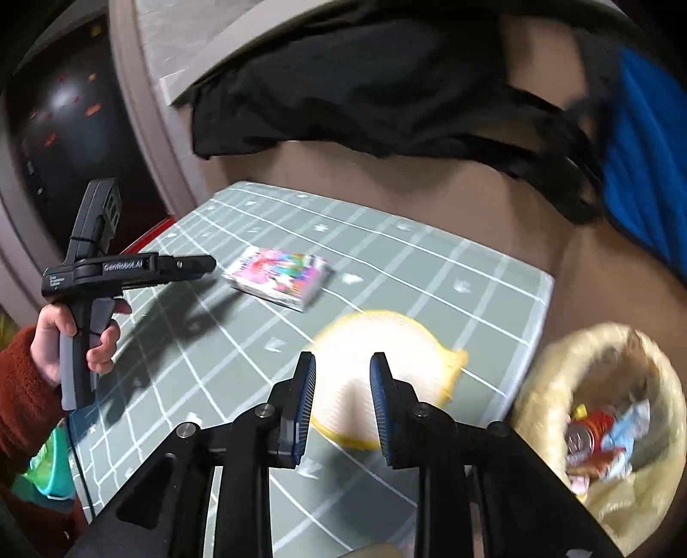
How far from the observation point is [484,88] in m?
0.145

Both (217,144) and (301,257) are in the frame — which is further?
(217,144)

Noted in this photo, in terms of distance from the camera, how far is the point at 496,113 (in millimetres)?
154

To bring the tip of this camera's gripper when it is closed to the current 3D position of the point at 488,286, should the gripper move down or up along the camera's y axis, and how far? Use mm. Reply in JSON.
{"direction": "up", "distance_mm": 40}

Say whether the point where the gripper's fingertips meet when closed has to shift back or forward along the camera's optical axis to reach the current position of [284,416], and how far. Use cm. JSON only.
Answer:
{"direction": "back", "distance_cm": 5.5}

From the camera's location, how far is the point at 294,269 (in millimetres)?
253

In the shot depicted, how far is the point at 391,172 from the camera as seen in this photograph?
290 mm

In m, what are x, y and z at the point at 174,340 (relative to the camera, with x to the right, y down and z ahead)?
(-0.182, 0.054, 0.243)

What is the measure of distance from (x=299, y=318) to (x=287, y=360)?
43mm

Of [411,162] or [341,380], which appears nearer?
[341,380]

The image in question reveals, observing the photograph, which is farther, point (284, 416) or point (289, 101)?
point (289, 101)

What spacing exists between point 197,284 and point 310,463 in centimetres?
25.7

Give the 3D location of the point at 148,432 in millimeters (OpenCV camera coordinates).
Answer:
(-179, 131, 168)

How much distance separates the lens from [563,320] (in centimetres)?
22.4

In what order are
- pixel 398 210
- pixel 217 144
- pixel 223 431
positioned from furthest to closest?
pixel 217 144
pixel 398 210
pixel 223 431

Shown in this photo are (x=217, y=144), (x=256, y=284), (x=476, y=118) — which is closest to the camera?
(x=476, y=118)

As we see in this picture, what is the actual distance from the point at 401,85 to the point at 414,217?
164 millimetres

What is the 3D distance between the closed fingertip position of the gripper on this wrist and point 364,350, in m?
0.064

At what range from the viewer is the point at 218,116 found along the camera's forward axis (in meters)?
0.394

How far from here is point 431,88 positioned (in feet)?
0.557

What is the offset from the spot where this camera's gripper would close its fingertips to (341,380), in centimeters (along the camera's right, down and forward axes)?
(-0.2, 2.7, 5.2)

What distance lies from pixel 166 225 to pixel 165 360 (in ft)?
6.692

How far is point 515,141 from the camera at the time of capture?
0.540ft

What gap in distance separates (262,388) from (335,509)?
0.108 m

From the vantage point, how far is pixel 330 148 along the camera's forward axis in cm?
32.9

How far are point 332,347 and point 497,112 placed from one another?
23.9 centimetres

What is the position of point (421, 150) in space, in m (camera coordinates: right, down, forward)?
(0.078, -0.138, 0.225)
